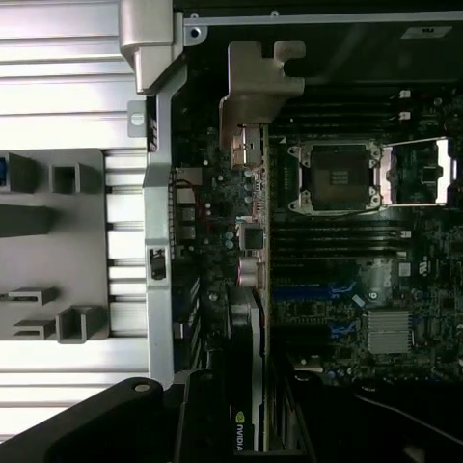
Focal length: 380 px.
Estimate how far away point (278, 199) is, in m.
0.385
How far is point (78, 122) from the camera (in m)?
0.405
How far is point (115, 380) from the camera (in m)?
0.419
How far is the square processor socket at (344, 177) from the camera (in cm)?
37.5
